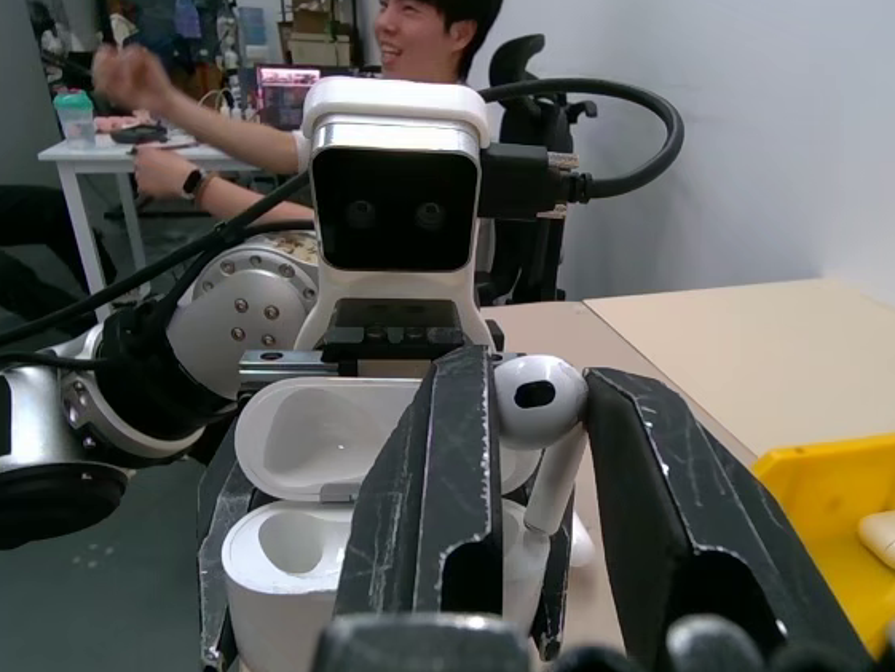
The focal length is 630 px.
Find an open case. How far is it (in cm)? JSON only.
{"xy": [318, 557], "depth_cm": 11.6}
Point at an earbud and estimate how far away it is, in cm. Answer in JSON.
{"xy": [540, 399], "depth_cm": 9.6}
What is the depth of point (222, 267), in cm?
23.7
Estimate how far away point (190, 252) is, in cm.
24.4
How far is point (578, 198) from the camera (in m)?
0.168
